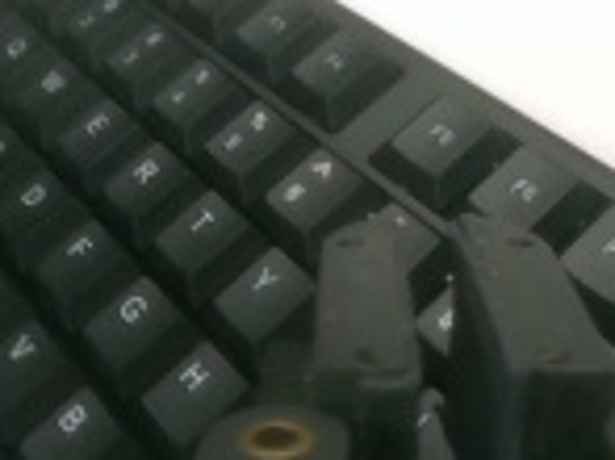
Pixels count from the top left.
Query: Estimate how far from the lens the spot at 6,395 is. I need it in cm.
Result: I'd say 15.4cm.
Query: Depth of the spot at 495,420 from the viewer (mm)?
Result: 78mm from the camera.
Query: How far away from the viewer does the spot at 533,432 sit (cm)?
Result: Depth: 7.4cm.
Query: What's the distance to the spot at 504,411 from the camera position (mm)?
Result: Around 75mm.
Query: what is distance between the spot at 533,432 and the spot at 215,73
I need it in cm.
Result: Roughly 12.4cm.
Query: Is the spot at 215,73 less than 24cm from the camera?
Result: Yes.
